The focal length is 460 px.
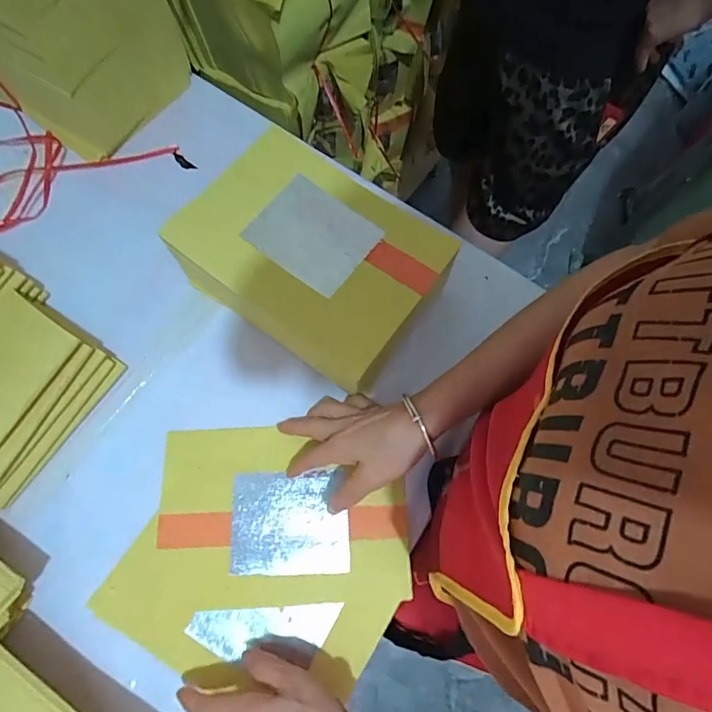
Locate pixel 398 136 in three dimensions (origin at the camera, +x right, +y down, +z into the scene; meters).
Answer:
(0.113, -0.579, 1.200)

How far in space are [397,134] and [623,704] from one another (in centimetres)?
125.2

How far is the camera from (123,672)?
1.282 feet

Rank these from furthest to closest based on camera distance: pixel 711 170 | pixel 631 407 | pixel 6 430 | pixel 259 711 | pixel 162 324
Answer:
1. pixel 711 170
2. pixel 162 324
3. pixel 6 430
4. pixel 259 711
5. pixel 631 407

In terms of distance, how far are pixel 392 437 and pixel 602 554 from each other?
0.195 meters

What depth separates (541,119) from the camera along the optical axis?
691 mm

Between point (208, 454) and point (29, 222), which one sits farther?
point (29, 222)

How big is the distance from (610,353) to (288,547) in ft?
1.074

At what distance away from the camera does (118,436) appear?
465 mm

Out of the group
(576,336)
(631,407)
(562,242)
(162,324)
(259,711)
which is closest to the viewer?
(631,407)

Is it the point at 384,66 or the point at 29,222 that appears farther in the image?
the point at 384,66

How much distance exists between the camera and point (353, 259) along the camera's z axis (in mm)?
424

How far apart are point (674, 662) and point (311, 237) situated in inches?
15.09

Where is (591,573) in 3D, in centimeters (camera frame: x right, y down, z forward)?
(8.2, 7.6, 15.9)

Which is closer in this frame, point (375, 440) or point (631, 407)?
point (631, 407)

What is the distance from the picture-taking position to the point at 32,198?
1.676ft

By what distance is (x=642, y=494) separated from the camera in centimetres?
16.0

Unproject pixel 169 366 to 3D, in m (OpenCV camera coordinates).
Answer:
(-0.195, 0.011, 0.476)

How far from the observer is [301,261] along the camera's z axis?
42.2 cm

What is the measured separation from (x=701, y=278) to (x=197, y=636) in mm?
439

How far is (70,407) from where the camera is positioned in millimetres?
427

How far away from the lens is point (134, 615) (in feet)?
1.299

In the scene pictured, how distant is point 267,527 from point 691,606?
34.6cm
